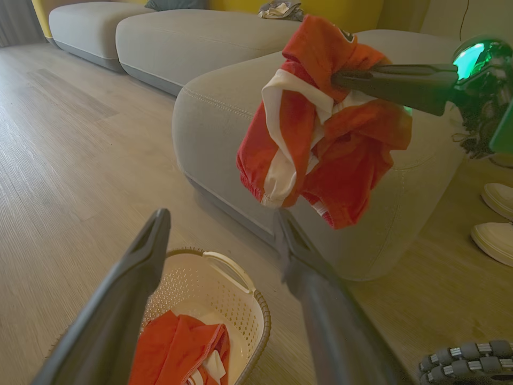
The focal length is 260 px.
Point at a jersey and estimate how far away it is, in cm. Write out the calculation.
Location: (333, 155)
Edges: (261, 95), (393, 163)
Apparent size = √((393 - 261)² + (163 - 95)²) = 148 px
Real size ≈ 12.9 cm
Distance = focal length · real size / apparent size = 260 · 12.9 / 148 = 22.7 cm
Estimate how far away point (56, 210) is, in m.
0.761
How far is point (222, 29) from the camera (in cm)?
104.7
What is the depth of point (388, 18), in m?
1.253
